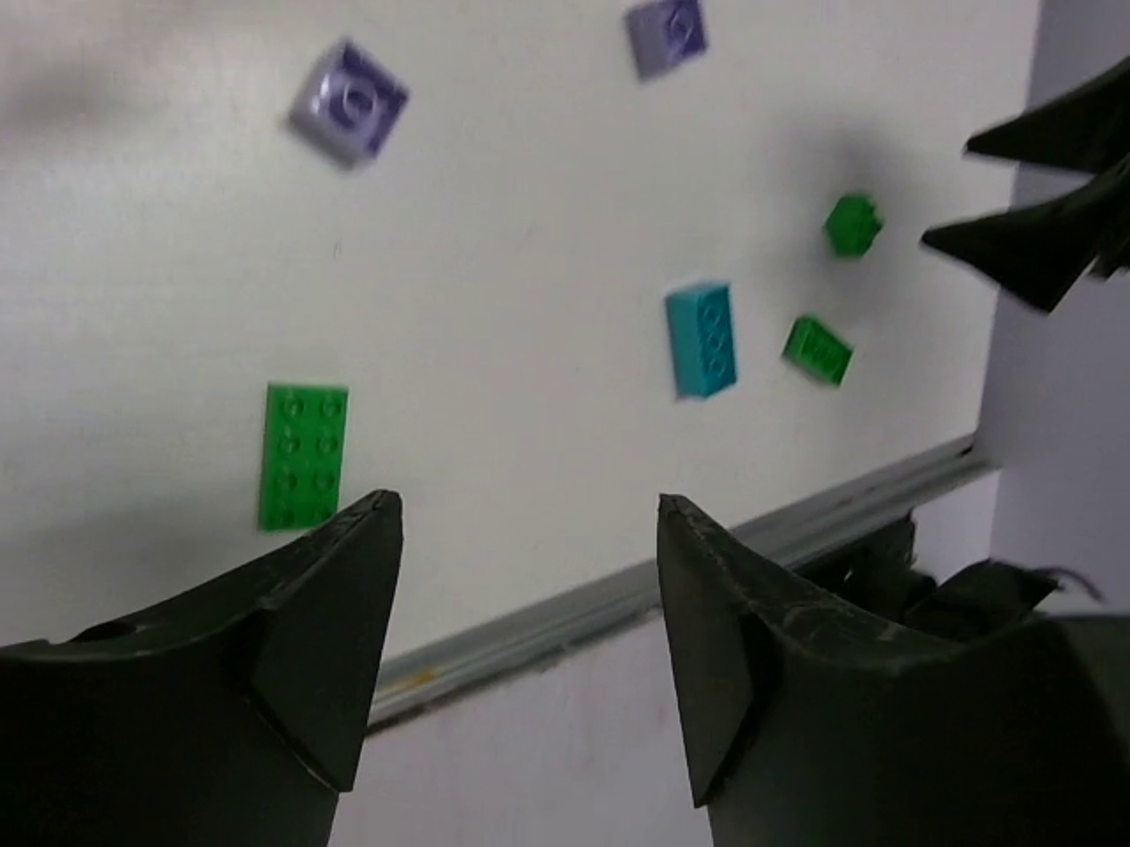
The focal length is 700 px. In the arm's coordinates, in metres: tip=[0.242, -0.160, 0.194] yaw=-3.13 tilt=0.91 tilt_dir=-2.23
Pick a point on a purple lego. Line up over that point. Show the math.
Purple lego: pixel (350, 101)
Spot straight below the gripper: (279, 398)
Gap right in the picture ≈ 0.031 m
Gap up in the picture ≈ 0.115 m
Picture right, in the arm's axes = (cos(yaw), sin(yaw)) = (cos(-3.13), sin(-3.13)) = (-1.000, -0.012)
Picture up, in the arm's axes = (-sin(yaw), cos(yaw)) = (0.012, -1.000)
Move = gap right * picture right + gap up * picture up = 0.031 * (-1.000, -0.012) + 0.115 * (0.012, -1.000) = (-0.030, -0.115) m
New position = tip + move = (0.242, -0.160) + (-0.030, -0.115) = (0.212, -0.275) m
Distance to move = sqrt((-0.030)^2 + (-0.115)^2) = 0.119 m
Already lined up (within 0.02 m)? 0.119 >= 0.02, so no
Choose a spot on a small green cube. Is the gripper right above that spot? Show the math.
Small green cube: pixel (814, 348)
Spot straight below the gripper: (279, 398)
Gap right in the picture ≈ 0.366 m
Gap up in the picture ≈ -0.001 m
Picture right, in the arm's axes = (cos(yaw), sin(yaw)) = (cos(-3.13), sin(-3.13)) = (-1.000, -0.012)
Picture up, in the arm's axes = (-sin(yaw), cos(yaw)) = (0.012, -1.000)
Move = gap right * picture right + gap up * picture up = 0.366 * (-1.000, -0.012) + (-0.001) * (0.012, -1.000) = (-0.366, -0.003) m
New position = tip + move = (0.242, -0.160) + (-0.366, -0.003) = (-0.124, -0.163) m
Distance to move = sqrt((-0.366)^2 + (-0.003)^2) = 0.366 m
Lined up (within 0.02 m)? 0.366 >= 0.02, so no
